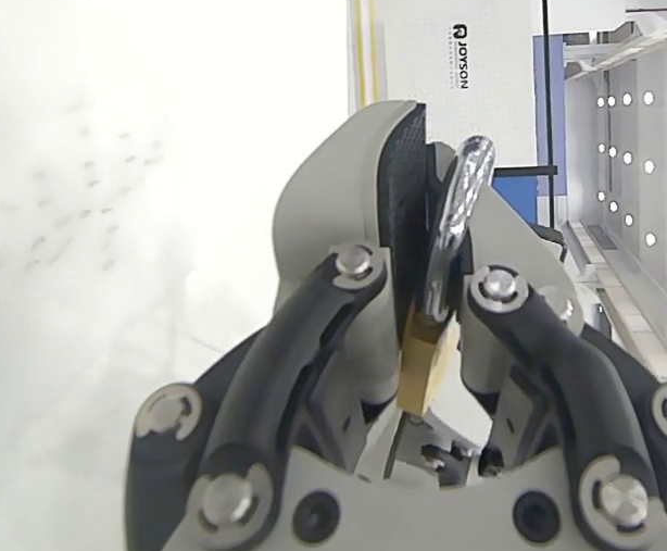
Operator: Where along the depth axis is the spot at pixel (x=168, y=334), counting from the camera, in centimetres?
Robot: 37.8 cm
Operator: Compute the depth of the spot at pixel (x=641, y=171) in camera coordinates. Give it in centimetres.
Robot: 630.4 cm
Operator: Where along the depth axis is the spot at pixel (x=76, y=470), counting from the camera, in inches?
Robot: 12.4 in
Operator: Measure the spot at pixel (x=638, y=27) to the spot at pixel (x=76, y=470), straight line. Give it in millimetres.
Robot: 6561 mm
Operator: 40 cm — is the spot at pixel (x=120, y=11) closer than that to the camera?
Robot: Yes
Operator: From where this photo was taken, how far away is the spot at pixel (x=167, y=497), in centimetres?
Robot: 7.5 cm
